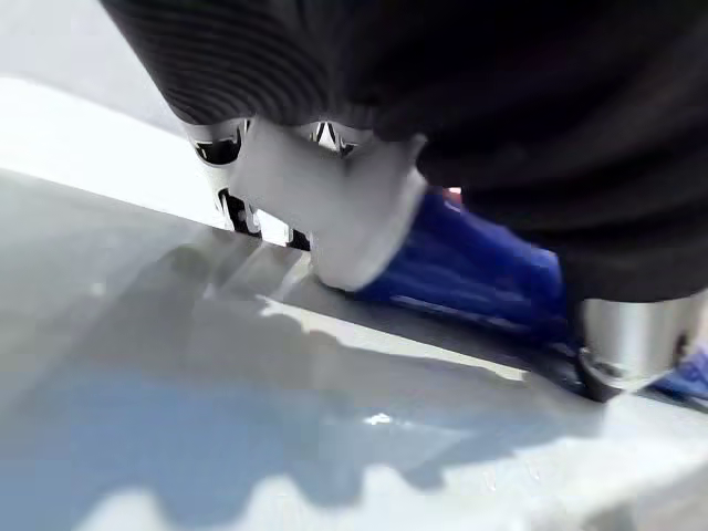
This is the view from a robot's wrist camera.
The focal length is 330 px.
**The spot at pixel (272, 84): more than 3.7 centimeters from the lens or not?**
yes

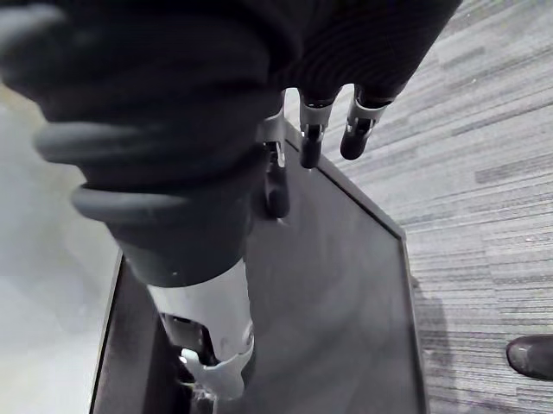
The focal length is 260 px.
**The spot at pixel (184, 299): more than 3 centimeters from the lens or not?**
yes

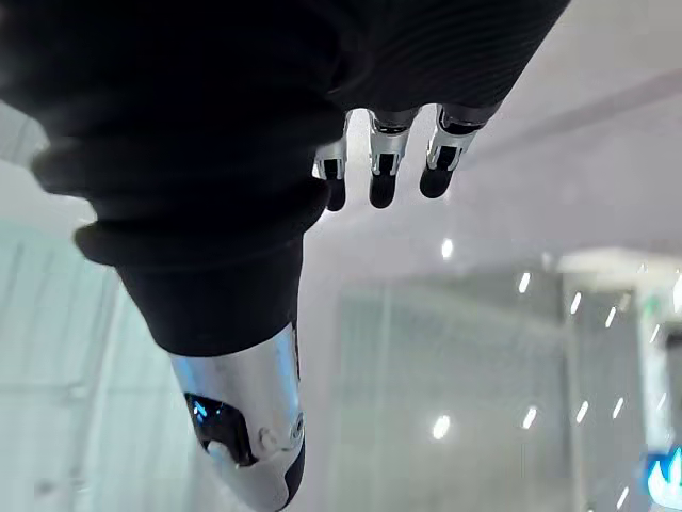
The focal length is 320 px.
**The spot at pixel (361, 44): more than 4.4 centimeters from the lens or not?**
yes

